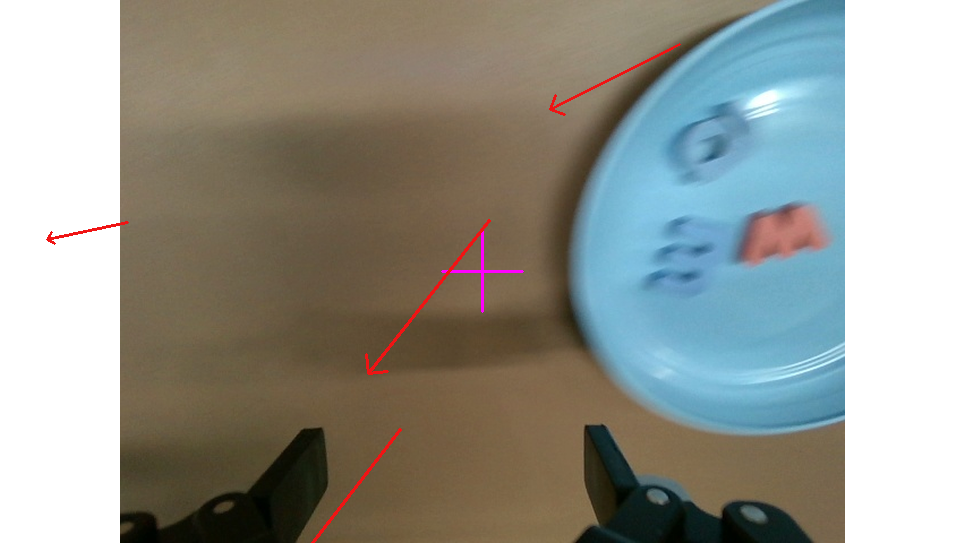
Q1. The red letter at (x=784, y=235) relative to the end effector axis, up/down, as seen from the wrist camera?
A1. 73mm up

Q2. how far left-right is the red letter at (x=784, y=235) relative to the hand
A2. 147mm to the right

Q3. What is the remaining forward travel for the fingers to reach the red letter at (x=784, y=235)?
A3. Roughly 41mm

